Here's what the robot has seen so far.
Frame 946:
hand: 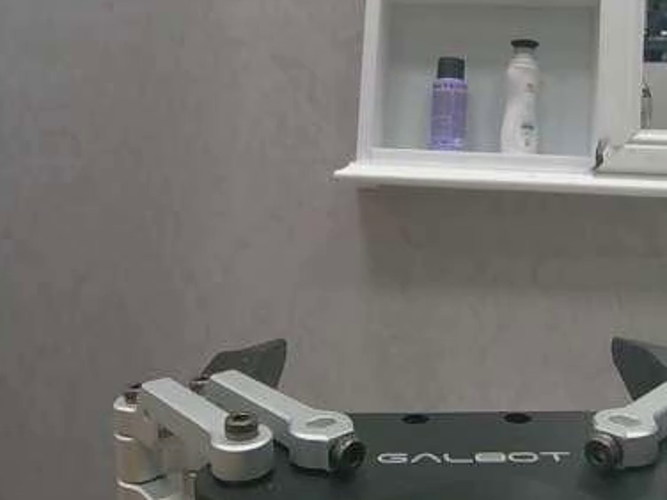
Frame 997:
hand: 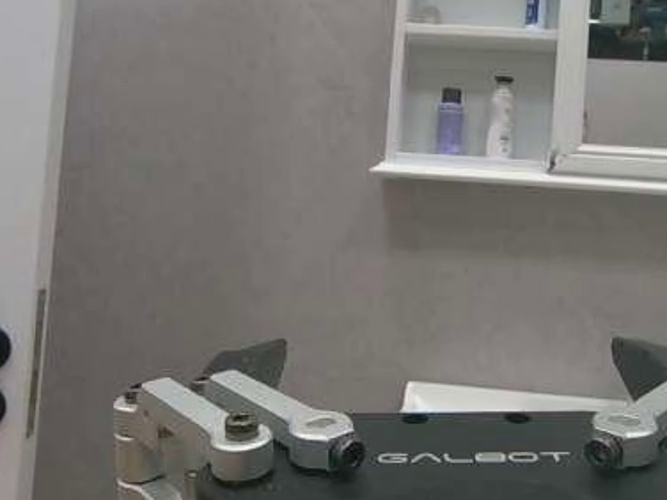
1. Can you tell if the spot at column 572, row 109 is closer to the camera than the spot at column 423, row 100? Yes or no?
Yes
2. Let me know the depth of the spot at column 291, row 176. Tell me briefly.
Maybe 1304mm.
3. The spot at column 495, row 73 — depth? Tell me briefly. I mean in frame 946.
Depth: 866mm.
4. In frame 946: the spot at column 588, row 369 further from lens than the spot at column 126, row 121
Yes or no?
No
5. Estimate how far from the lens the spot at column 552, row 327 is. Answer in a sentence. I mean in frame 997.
I'd estimate 1204mm.
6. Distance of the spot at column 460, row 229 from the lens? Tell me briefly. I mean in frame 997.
Roughly 1232mm.
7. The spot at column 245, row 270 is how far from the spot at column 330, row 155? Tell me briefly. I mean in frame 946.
Somewhere around 195mm.
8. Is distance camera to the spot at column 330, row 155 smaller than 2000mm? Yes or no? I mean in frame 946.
Yes
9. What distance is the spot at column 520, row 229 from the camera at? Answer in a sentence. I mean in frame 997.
The spot at column 520, row 229 sits about 1206mm away.
